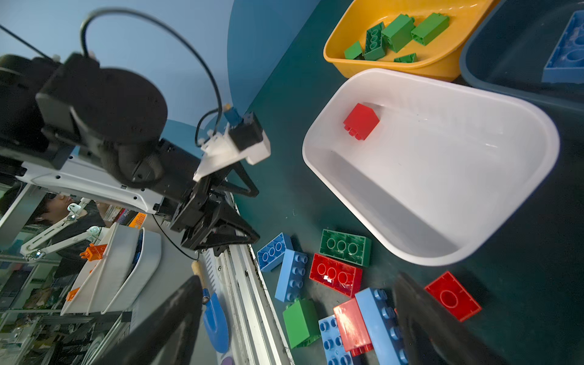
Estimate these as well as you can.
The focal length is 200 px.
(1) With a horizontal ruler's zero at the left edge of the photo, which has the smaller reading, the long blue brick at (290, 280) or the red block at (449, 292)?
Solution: the long blue brick
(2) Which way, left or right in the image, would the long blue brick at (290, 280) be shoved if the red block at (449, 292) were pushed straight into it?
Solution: left
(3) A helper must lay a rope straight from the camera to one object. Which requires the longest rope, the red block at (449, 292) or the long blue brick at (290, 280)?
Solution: the long blue brick
